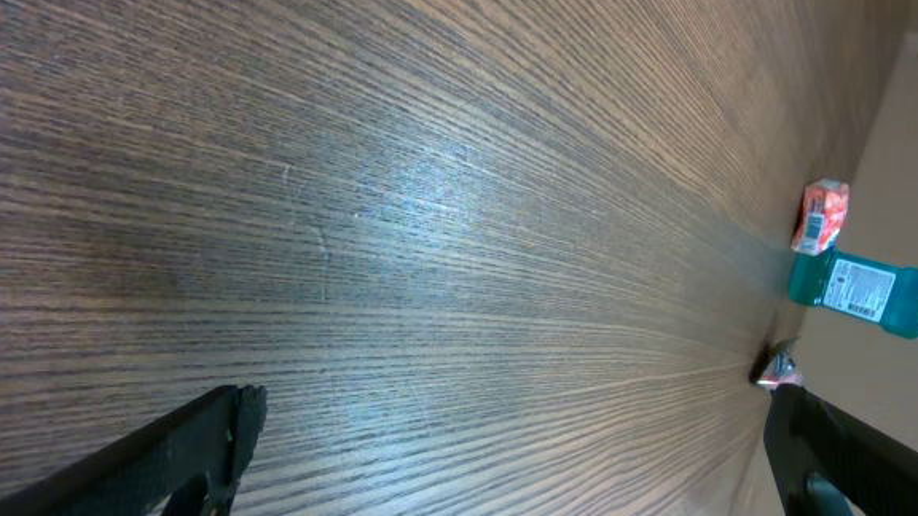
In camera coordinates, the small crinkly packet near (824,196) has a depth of 502 mm.
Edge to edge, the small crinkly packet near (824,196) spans 41 mm.
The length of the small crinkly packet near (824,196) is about 75 mm.
